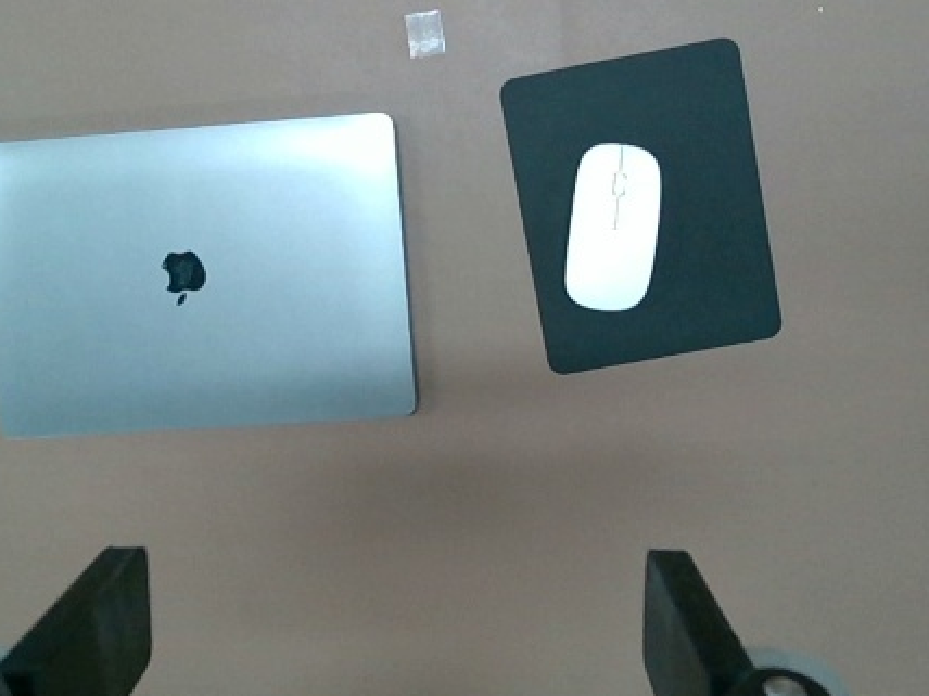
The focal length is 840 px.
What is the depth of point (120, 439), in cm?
60.9
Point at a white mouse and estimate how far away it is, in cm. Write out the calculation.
Pixel: (615, 209)
Opposite edges: (603, 311), (624, 145)
Apparent size = sqrt((624 - 603)**2 + (311 - 145)**2) = 167 px
Actual size ~ 11.5 cm
Distance from the camera = focal length * actual size / apparent size = 840 * 11.5 / 167 = 57.8 cm
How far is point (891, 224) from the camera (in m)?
0.57
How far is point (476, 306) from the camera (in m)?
0.59
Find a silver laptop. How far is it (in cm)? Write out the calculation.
Pixel: (192, 276)
Opposite edges: (178, 128), (202, 427)
Apparent size = sqrt((202 - 178)**2 + (427 - 128)**2) = 300 px
Actual size ~ 21.0 cm
Distance from the camera = focal length * actual size / apparent size = 840 * 21.0 / 300 = 58.8 cm
